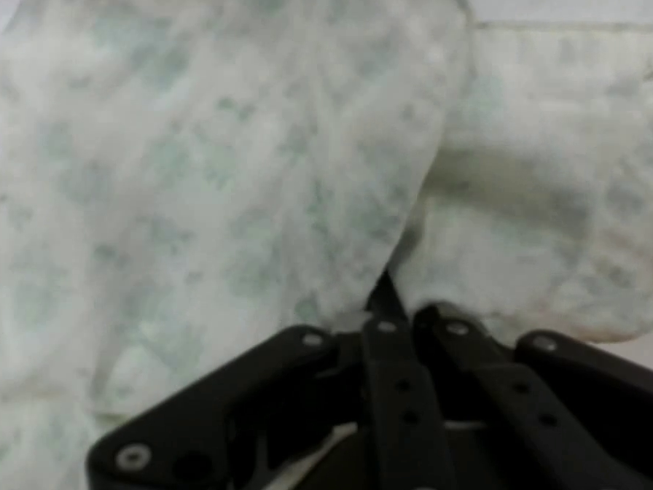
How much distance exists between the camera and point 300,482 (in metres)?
0.08

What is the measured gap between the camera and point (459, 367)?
11.3cm

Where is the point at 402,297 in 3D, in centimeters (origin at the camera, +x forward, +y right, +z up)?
(14.8, 2.1, -1.4)

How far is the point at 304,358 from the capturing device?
4.45 inches

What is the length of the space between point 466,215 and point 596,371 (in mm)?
50

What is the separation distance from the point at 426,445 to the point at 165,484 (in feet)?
0.13

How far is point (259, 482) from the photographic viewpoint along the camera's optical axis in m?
0.10

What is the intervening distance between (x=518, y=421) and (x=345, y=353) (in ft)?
0.15

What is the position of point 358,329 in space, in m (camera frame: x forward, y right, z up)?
(0.145, 0.009, -0.023)

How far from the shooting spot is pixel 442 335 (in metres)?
0.13

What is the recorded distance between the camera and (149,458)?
83 mm

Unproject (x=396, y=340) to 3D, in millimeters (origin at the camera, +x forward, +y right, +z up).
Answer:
(124, 16, -22)

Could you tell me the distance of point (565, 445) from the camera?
3.28 inches

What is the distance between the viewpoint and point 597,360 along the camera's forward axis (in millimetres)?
118

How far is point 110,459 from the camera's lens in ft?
0.27
